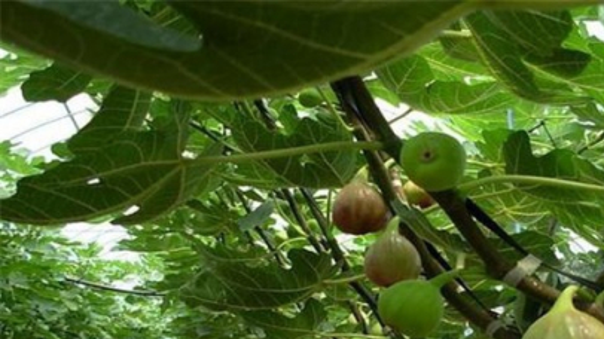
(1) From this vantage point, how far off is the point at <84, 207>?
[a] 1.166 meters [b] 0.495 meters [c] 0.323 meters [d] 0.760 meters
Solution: [d]
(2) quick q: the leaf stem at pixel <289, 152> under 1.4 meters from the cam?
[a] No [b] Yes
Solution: [b]
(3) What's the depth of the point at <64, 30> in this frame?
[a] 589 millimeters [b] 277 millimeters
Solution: [a]
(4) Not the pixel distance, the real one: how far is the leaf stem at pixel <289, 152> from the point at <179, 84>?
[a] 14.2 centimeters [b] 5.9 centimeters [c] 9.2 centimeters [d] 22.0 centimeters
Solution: [a]
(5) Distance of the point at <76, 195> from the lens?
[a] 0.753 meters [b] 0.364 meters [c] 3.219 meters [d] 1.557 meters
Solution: [a]
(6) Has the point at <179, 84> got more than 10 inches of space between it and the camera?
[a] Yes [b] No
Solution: [a]
